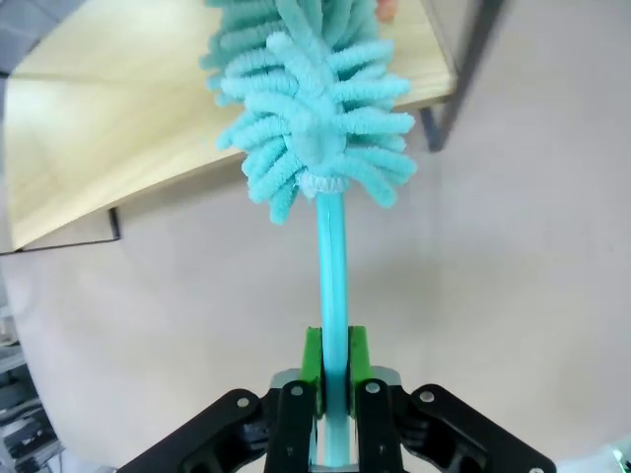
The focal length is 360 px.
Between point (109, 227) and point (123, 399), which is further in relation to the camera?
point (123, 399)

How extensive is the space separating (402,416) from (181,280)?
35.7 centimetres

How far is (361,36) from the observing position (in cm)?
13.0

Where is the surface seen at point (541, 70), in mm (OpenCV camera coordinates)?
(228, -175, 277)

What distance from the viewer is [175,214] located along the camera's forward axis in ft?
1.302

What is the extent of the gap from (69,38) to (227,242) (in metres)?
0.271

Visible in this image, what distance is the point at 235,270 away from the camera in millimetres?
383

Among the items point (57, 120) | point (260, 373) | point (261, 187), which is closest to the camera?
point (261, 187)

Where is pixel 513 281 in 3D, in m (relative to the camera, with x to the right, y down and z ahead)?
(0.193, 0.036, 0.310)

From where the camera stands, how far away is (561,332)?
0.985 feet

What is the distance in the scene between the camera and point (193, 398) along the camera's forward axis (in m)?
0.422

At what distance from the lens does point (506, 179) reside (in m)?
0.302

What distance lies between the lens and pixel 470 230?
0.316 m

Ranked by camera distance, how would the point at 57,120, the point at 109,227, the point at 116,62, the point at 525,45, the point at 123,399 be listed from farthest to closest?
1. the point at 123,399
2. the point at 109,227
3. the point at 525,45
4. the point at 57,120
5. the point at 116,62

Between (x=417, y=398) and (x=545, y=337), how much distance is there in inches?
11.66

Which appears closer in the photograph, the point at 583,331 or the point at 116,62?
the point at 116,62

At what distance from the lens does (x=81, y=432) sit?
514 mm

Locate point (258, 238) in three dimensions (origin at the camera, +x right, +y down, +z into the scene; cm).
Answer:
(-5.9, -0.6, 37.2)

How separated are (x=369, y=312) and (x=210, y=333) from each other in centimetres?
18.9

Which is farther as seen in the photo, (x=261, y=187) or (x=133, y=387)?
(x=133, y=387)

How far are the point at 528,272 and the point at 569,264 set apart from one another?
0.154 feet

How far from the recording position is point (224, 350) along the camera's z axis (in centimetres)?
39.9

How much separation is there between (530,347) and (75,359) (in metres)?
0.654
